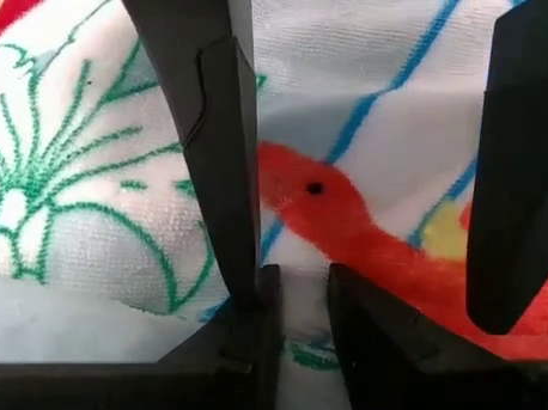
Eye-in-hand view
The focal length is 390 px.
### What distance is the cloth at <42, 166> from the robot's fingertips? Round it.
approx 0.09m

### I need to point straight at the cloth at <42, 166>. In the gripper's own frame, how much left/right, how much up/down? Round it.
0.08m left and 0.03m up

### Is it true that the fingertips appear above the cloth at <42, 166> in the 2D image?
no

